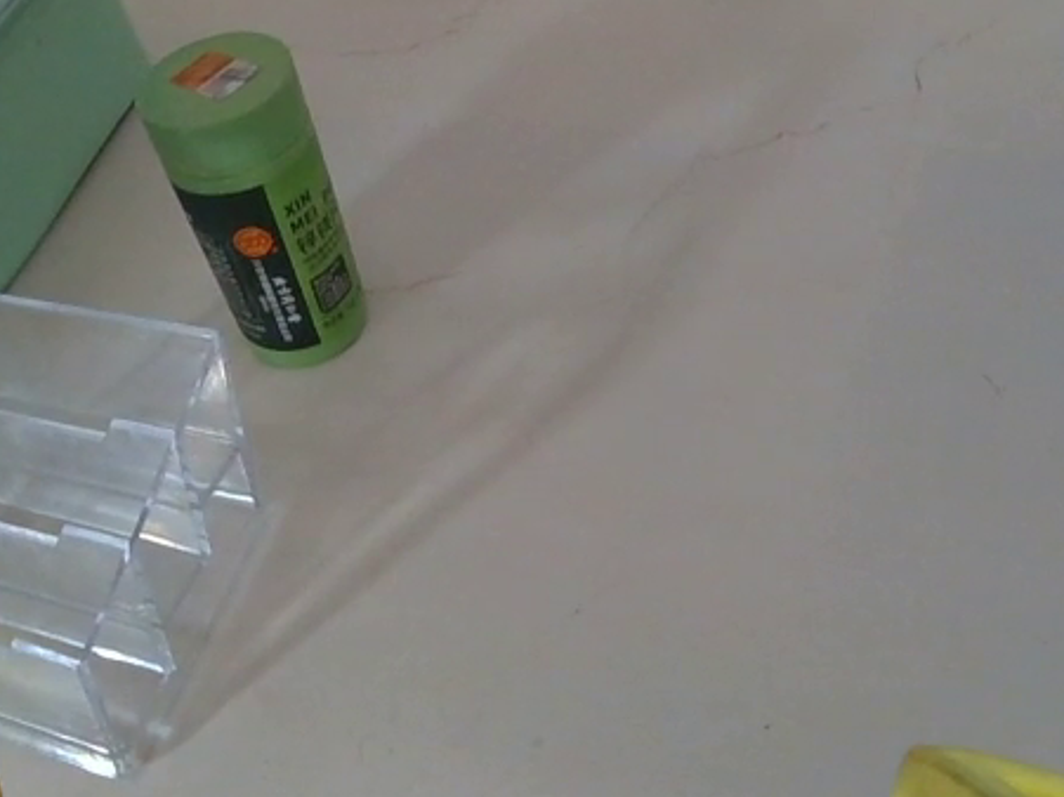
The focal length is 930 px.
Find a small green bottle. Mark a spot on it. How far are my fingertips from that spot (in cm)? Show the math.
Where the fingertips would meet: at (445, 793), depth ≈ 9.4 cm
Small green bottle: at (225, 109), depth ≈ 26.9 cm
Forward = object depth - fingertip depth = 26.9 - 9.4 = 17.5 cm
Right of the fingertips ≈ -6.1 cm
Down from the fingertips ≈ -13.6 cm
Total distance = √(forward² + right² + down²) = √(17.5² + (-6.1)² + (-13.6)²) = 23.0 cm
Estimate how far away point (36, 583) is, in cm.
31.2
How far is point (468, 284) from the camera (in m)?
0.363
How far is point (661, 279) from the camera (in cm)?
34.8
